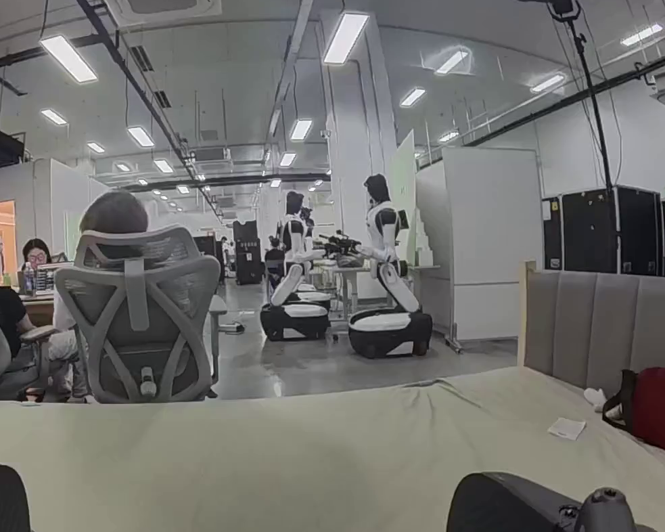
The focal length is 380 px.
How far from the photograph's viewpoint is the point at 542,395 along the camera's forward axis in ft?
3.39

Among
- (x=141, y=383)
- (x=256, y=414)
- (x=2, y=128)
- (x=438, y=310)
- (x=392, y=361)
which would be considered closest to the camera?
(x=256, y=414)

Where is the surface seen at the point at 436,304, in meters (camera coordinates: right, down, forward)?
(1.034, 0.369, 3.767)

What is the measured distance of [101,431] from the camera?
2.653ft

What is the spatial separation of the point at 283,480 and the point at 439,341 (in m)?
3.21

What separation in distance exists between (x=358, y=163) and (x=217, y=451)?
229.06 inches

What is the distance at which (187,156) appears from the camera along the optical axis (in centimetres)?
752.3

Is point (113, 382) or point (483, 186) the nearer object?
point (113, 382)

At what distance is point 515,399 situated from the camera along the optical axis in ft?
3.40

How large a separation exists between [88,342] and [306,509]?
0.95 meters

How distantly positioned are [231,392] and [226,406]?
5.142ft

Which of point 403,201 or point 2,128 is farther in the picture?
point 2,128

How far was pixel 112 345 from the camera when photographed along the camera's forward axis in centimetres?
111.6

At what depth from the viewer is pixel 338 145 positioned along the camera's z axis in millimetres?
6159

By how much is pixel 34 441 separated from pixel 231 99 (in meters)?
8.10

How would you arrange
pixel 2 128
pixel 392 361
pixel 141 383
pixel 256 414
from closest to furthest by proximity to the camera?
1. pixel 256 414
2. pixel 141 383
3. pixel 392 361
4. pixel 2 128

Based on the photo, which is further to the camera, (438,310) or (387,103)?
(387,103)

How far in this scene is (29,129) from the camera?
18.504 feet

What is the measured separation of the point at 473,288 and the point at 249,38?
5.65m

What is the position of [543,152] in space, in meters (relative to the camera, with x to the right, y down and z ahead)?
(4.491, -2.335, 7.246)

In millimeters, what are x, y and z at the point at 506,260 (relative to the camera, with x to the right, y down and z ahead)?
(1610, -63, 3384)

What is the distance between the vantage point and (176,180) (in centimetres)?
740.0

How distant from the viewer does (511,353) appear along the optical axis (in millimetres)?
3099
